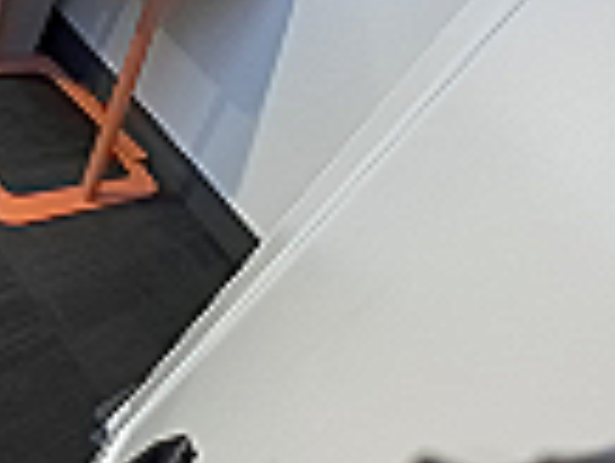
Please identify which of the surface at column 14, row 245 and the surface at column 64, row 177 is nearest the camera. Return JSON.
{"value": "surface at column 14, row 245"}
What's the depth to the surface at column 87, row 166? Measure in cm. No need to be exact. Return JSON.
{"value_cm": 109}
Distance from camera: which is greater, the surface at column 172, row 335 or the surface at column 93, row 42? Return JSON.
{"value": "surface at column 93, row 42"}
